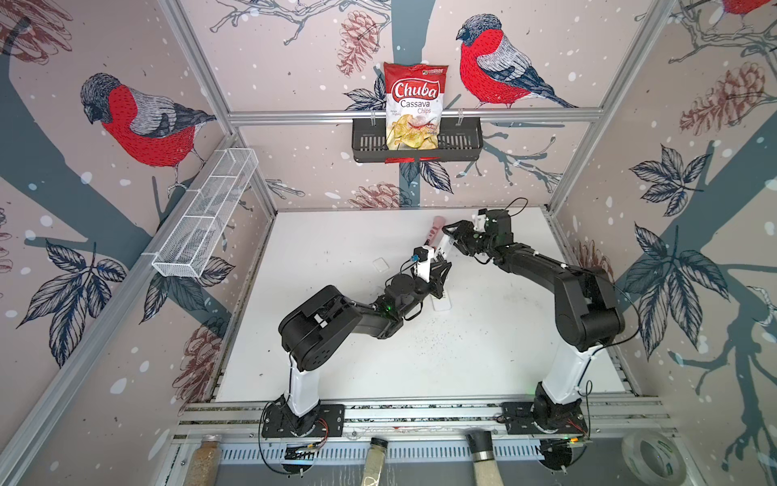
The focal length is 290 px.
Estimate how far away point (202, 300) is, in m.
0.852
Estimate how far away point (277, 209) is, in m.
1.269
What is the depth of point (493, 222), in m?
0.778
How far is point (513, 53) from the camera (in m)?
0.845
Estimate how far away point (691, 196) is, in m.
0.668
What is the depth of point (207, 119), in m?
0.893
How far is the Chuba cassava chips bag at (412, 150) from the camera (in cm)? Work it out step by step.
Actual size ≈ 15.8 cm
Edge pixels: (387, 150), (438, 150)
Apparent size = 438 − 387 = 51 px
Distance = focal length × actual size / apparent size = 290 × 15.8 / 51 = 89.8 cm
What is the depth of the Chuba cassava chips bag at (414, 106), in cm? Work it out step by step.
Actual size ≈ 16.5 cm
Edge pixels: (386, 106), (442, 106)
Apparent size = 442 − 386 = 56 px
Distance = focal length × actual size / apparent size = 290 × 16.5 / 56 = 85.4 cm
